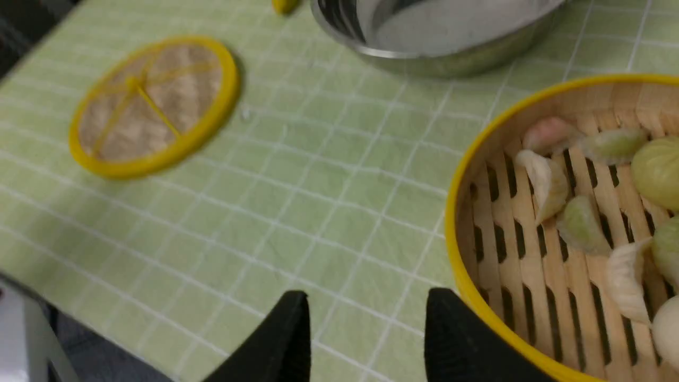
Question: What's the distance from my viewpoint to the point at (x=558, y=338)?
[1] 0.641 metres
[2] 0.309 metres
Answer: [2] 0.309 metres

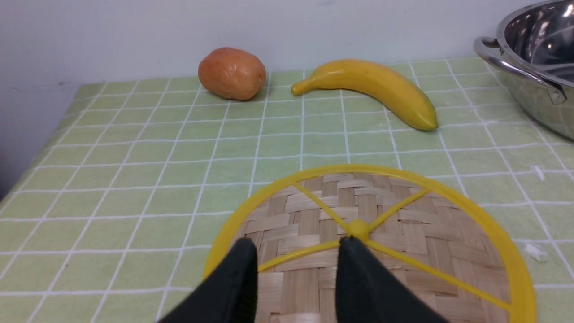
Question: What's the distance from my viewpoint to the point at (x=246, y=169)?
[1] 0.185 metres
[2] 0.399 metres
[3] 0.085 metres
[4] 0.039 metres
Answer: [2] 0.399 metres

